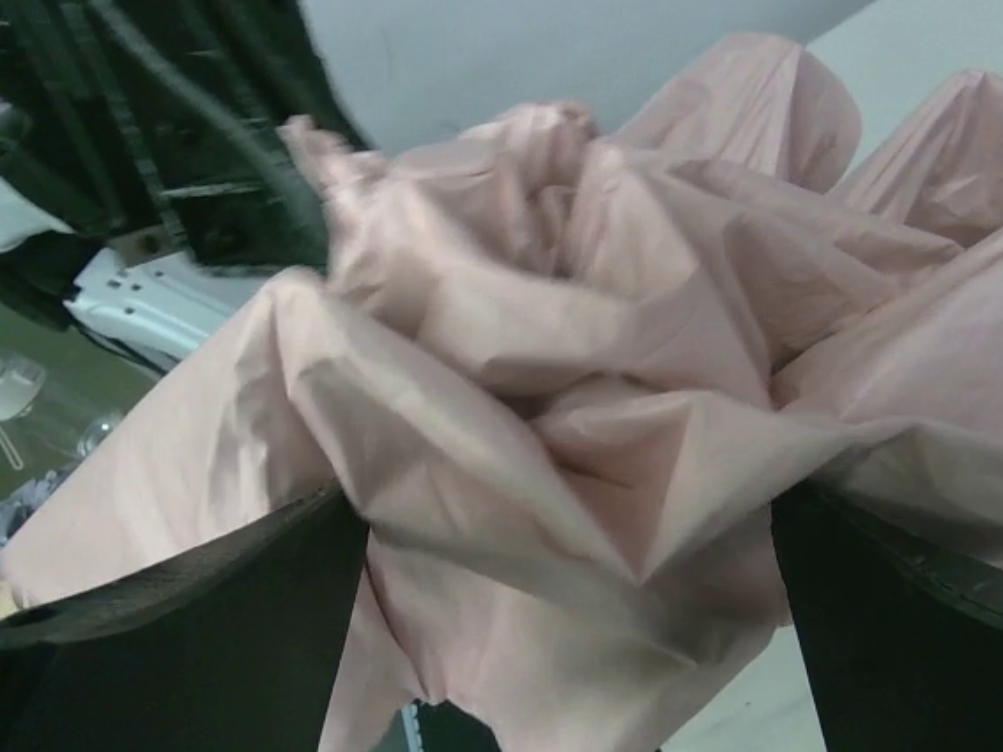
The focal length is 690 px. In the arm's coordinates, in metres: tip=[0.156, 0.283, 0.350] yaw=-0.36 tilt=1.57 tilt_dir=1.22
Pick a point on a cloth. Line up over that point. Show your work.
Cloth: pixel (579, 344)
Going straight down, the gripper lands at: (563, 483)
Offset right in the picture ≈ 0.019 m
Offset up in the picture ≈ 0.004 m
Picture right, in the arm's axes = (cos(yaw), sin(yaw)) = (cos(-0.36), sin(-0.36)) = (0.936, -0.352)
Picture up, in the arm's axes = (-sin(yaw), cos(yaw)) = (0.352, 0.936)
Move = offset right × picture right + offset up × picture up = 0.019 × (0.936, -0.352) + 0.004 × (0.352, 0.936) = (0.019, -0.003) m
New position = tip + move = (0.156, 0.283) + (0.019, -0.003) = (0.175, 0.280) m
Length of the move = √(0.019² + (-0.003)²) = 0.019 m
Lined up already (within 0.02 m)? 0.019 < 0.02, so yes
